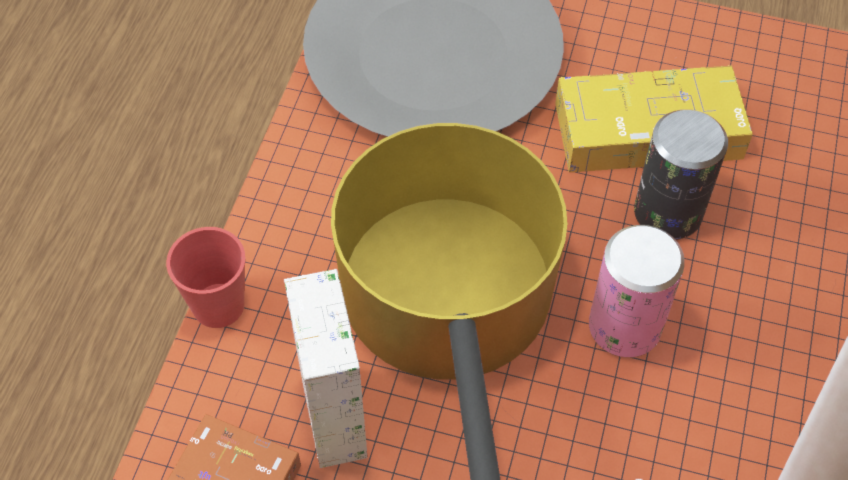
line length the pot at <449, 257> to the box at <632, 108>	24 centimetres.
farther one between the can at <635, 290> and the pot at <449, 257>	The pot.
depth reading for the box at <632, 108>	120 centimetres.
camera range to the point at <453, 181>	117 centimetres.
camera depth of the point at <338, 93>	124 centimetres.
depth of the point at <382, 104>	125 centimetres.
